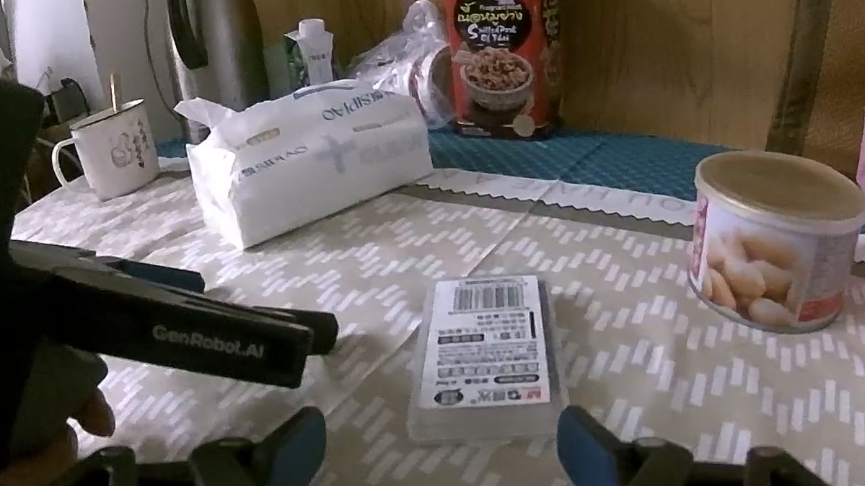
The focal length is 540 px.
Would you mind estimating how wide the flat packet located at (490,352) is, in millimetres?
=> 50 mm
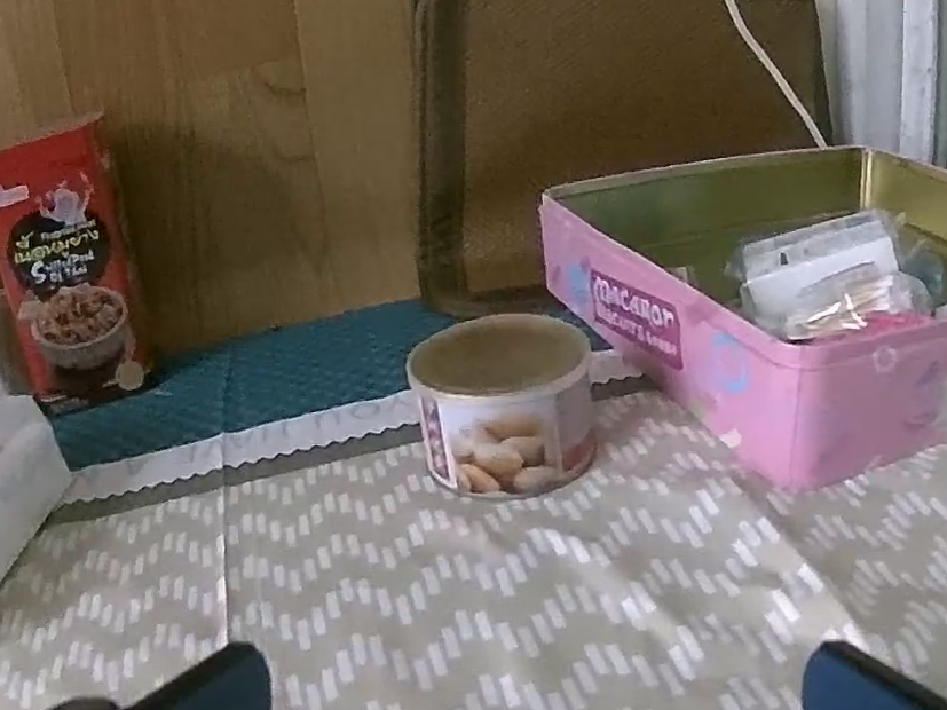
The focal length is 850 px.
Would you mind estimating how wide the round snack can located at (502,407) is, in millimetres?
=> 74 mm
